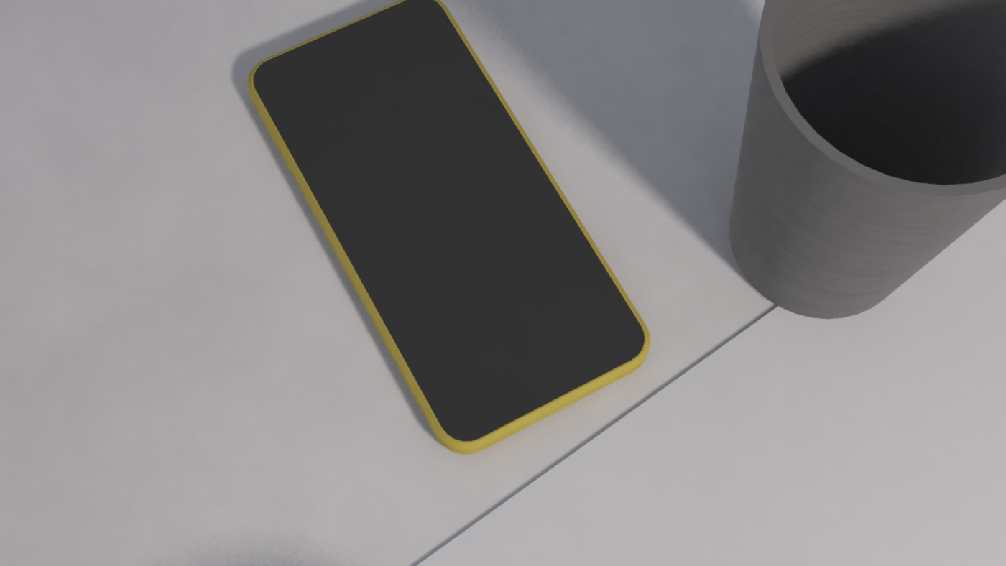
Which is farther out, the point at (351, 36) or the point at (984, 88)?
point at (351, 36)
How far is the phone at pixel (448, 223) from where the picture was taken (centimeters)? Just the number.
43.6
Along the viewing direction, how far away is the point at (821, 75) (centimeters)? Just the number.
41.4
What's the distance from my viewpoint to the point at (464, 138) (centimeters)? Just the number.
44.8
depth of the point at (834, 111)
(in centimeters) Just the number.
43.1
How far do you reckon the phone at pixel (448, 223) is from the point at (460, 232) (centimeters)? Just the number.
0.5
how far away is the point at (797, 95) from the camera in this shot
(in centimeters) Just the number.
41.8
